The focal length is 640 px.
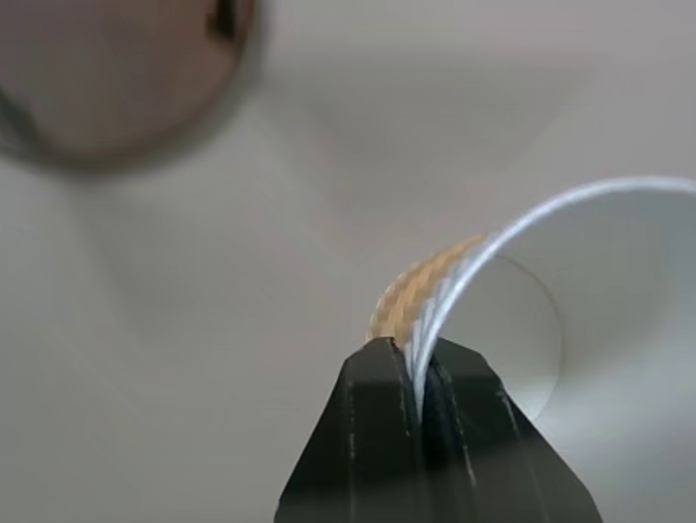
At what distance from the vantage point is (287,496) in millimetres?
63

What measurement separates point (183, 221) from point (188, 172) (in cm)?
1.5

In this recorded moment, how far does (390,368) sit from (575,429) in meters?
0.079

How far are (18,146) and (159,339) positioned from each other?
68 mm

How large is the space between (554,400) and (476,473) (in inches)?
3.88

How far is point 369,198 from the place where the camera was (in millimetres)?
211

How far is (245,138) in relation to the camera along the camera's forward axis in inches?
7.95

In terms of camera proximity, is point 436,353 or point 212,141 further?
point 212,141

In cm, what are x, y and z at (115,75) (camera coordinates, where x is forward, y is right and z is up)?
(18.4, -6.6, 5.3)

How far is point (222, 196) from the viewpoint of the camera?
0.199 metres

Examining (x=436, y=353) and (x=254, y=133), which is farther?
(x=254, y=133)

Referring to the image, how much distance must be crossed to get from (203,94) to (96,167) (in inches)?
1.53

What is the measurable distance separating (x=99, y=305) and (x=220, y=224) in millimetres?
43

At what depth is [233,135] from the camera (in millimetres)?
201

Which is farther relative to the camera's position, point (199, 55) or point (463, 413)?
point (199, 55)

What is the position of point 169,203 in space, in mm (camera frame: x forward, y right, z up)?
(195, -54, 18)

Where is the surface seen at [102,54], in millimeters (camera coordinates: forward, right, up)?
(181, -69, 58)

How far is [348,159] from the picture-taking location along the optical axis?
0.210 m

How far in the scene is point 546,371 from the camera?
16.5 cm

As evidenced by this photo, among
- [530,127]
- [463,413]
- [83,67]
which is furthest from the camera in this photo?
[530,127]

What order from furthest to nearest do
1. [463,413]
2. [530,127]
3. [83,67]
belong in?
[530,127]
[83,67]
[463,413]

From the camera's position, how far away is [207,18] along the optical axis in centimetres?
19.4

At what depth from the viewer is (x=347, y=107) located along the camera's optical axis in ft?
0.692
